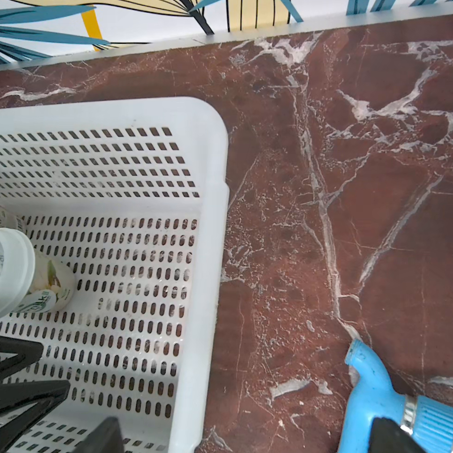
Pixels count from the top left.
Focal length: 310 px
The blue tap fitting at <426, 418> sits 16.7 cm from the gripper's fingertips.
The basket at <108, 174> sits 26.4 cm from the gripper's fingertips.
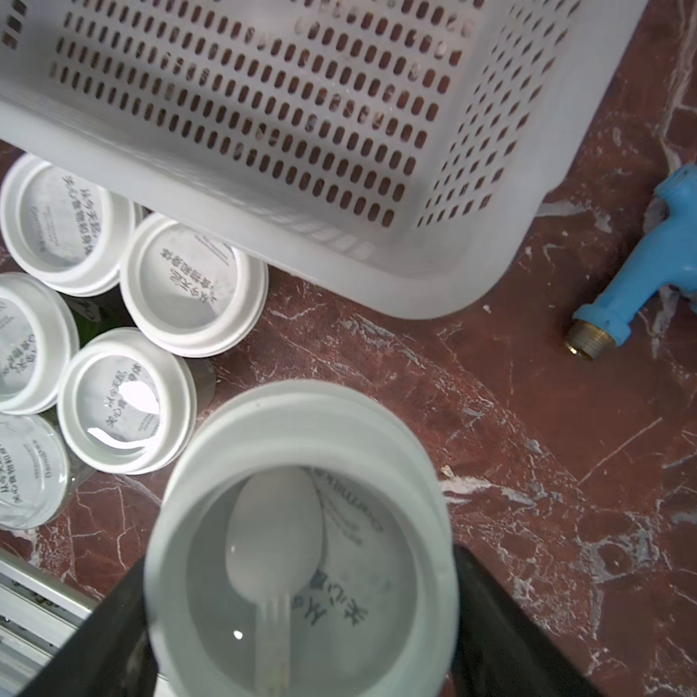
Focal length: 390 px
The yogurt jar at <191, 284> sits 14.6 cm from the gripper's fingertips.
The white perforated basket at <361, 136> sits 22.7 cm from the gripper's fingertips.
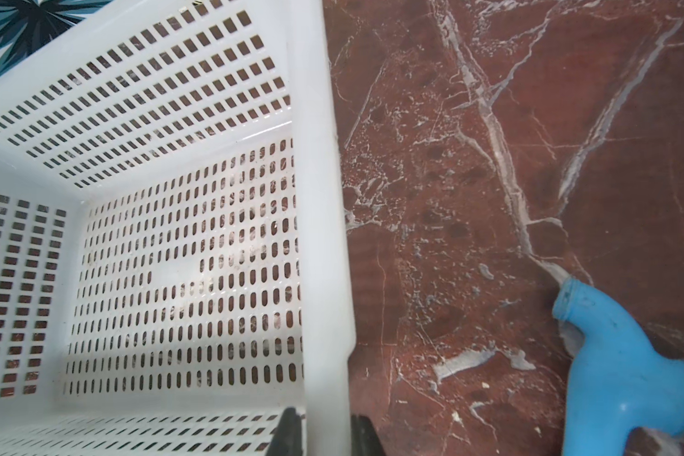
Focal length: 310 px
The blue nozzle sits 12.4 cm from the gripper's fingertips.
The blue plastic tap sits 13.4 cm from the gripper's fingertips.
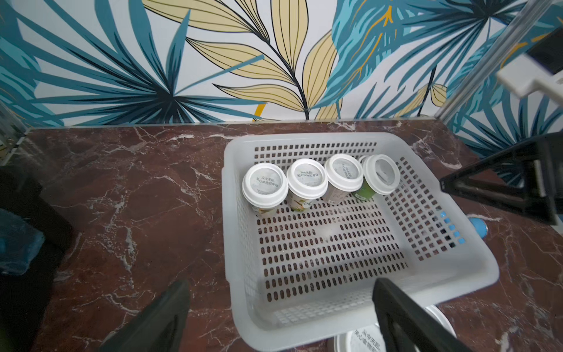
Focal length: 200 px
The white perforated plastic basket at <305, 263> sits 24.6 cm from the gripper's fingertips.
